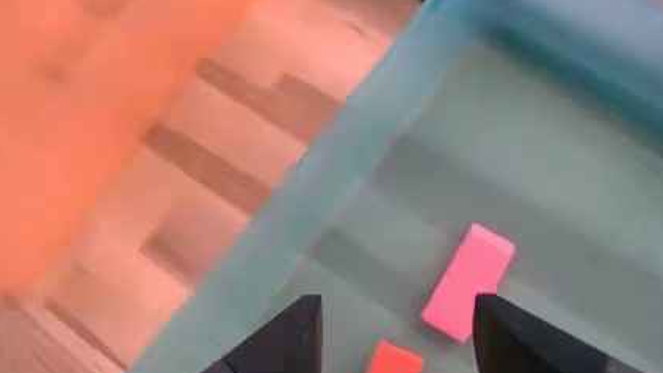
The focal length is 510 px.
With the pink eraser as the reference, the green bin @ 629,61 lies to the right in the picture.
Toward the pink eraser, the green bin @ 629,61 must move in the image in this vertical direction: down.
